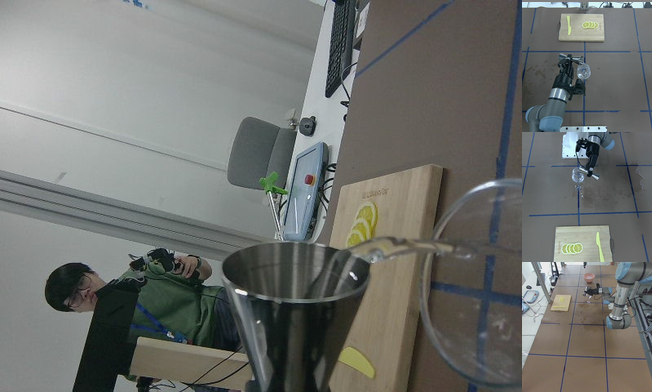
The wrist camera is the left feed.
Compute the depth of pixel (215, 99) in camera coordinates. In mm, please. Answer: 2695 millimeters
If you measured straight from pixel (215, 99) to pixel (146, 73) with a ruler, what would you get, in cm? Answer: 49.3 centimeters
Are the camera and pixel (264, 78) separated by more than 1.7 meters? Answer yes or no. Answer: yes
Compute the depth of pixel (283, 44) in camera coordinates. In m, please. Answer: 2.545 meters
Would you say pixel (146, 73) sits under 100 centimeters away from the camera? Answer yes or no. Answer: no
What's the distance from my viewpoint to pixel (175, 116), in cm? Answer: 261.6 centimeters
